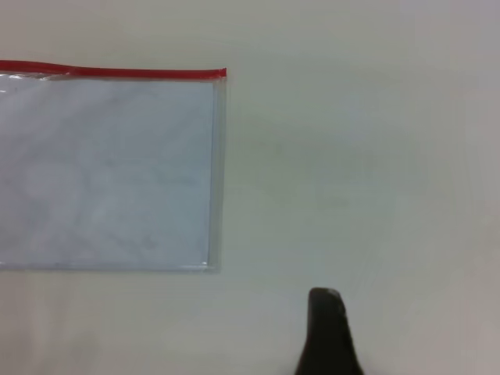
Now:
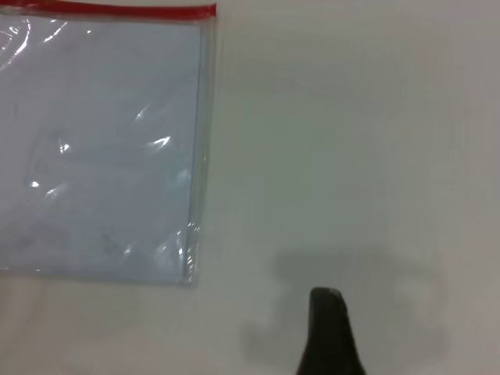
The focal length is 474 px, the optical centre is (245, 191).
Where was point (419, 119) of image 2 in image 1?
[387, 148]
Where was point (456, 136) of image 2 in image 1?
[416, 160]
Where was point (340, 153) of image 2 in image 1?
[326, 173]
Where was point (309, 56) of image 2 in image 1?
[300, 102]
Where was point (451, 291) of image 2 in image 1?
[419, 279]
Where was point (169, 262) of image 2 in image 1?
[194, 255]
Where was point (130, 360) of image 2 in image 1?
[158, 335]
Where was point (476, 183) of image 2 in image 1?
[434, 195]
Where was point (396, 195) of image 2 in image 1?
[371, 205]
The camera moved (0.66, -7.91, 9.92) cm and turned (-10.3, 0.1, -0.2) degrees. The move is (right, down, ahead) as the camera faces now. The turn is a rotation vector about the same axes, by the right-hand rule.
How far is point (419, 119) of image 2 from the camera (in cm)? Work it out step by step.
Match in image 1: (387, 148)
Lens distortion: small
With the camera's turn undone = (387, 148) rotated by (10.3, -0.1, 0.2) degrees = (391, 60)
Shift in y = 60 − 119 = -59 px
Pixels from centre = 60 − 191 = -131 px
Depth = (focal length × move down − pixels from centre × move ahead) ÷ shift = (474 × (-7.91) − (-131) × 9.92) ÷ (-59) = (-3749.34 − (-1299.52)) ÷ (-59) = -2449.82 ÷ (-59) = 41.5 cm
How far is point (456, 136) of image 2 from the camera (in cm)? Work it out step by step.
Match in image 1: (416, 160)
Lens distortion: small
With the camera's turn undone = (416, 160) rotated by (10.3, -0.1, 0.2) degrees = (420, 73)
Shift in y = 73 − 136 = -63 px
Pixels from centre = 73 − 191 = -118 px
Depth = (focal length × move down − pixels from centre × move ahead) ÷ shift = (474 × (-7.91) − (-118) × 9.92) ÷ (-63) = (-3749.34 − (-1170.56)) ÷ (-63) = -2578.78 ÷ (-63) = 40.9 cm
